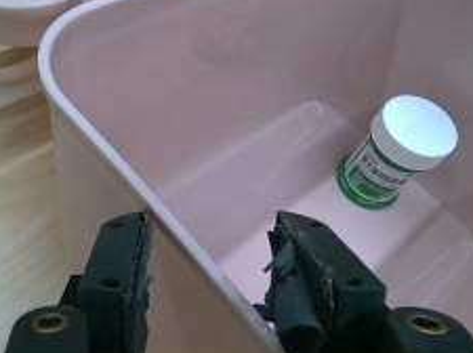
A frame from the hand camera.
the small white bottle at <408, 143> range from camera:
22 cm
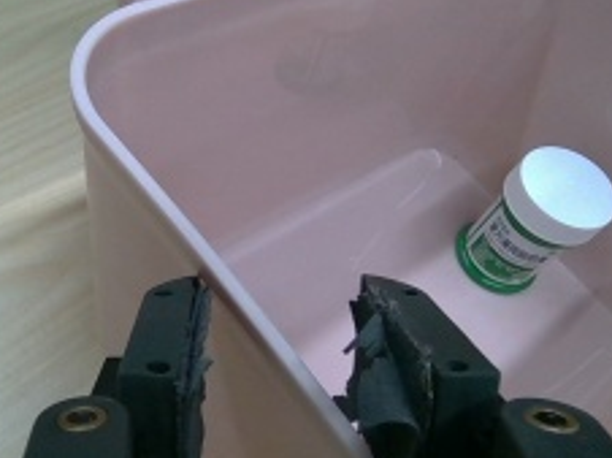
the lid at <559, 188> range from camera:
22 cm
